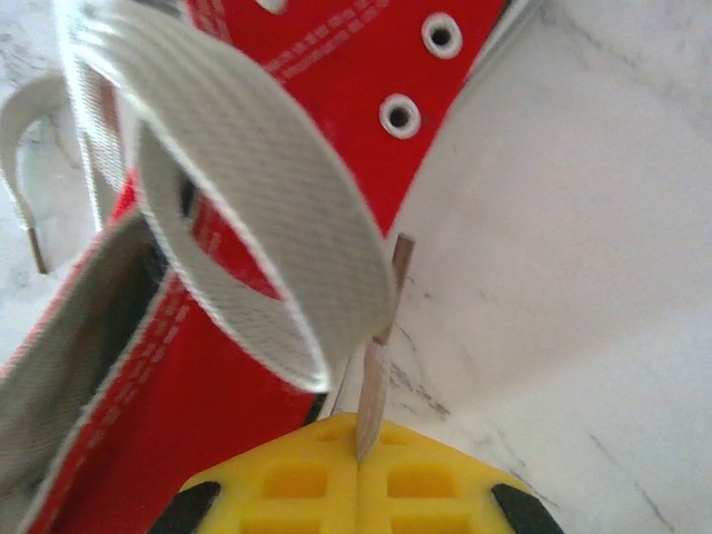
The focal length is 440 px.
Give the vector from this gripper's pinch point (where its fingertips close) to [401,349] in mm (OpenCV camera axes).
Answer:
(12, -15, 25)

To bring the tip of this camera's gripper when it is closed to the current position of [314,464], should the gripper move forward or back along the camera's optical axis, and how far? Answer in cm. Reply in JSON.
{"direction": "back", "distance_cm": 2.2}

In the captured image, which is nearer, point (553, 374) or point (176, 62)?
point (176, 62)

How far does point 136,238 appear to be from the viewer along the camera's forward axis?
7.8cm

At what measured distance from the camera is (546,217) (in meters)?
0.11

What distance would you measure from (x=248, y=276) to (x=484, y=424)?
7.6cm

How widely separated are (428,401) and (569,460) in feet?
0.12

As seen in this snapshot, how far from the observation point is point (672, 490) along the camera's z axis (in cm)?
9.8

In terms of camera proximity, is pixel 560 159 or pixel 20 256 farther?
pixel 20 256

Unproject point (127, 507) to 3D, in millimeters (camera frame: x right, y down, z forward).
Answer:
(-36, 38, 69)

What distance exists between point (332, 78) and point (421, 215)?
0.05m

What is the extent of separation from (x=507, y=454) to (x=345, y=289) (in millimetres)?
78

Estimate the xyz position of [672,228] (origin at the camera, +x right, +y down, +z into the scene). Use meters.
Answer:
(0.078, -0.010, 0.107)

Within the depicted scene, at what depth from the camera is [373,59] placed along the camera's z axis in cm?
8.6

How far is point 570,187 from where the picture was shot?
0.11 meters

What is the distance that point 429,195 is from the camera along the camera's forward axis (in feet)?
0.40

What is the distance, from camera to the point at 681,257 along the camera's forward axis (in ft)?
0.34

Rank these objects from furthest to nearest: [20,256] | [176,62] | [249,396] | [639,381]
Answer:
[20,256] > [639,381] > [249,396] > [176,62]

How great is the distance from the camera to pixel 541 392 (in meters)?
0.11

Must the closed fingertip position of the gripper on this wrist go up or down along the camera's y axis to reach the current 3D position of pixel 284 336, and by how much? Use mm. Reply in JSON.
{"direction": "up", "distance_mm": 27}

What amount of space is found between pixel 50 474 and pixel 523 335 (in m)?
0.10

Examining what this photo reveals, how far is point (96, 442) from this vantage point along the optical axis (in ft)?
0.21

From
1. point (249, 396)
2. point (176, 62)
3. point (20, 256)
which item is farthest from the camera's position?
point (20, 256)

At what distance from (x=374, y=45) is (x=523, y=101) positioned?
0.06 meters

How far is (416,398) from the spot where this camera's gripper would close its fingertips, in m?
0.03

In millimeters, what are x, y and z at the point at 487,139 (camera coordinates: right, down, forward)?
(37, -36, 121)

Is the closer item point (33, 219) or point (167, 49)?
point (167, 49)
